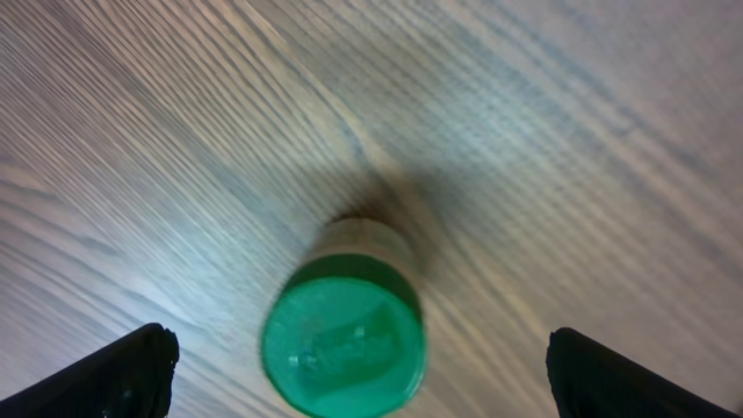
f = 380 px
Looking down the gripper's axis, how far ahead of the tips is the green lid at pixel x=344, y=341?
~3.0 centimeters
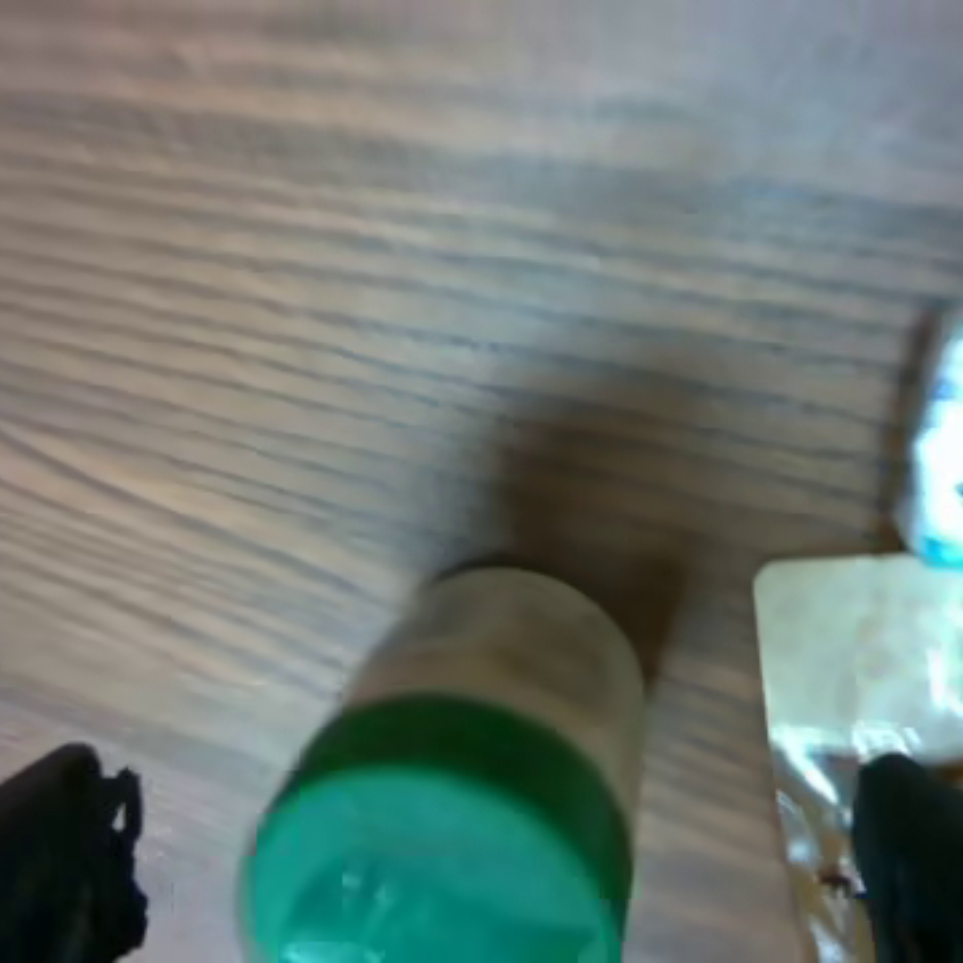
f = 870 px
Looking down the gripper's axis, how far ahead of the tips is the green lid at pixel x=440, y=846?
~1.5 centimeters
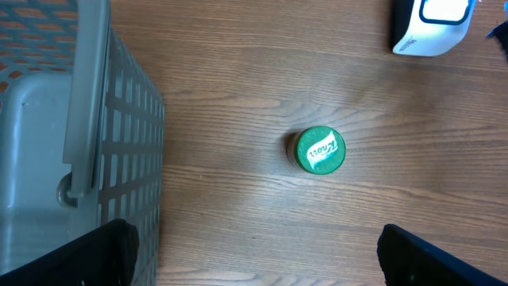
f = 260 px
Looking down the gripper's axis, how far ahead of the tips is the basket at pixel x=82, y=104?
~7.1 centimeters
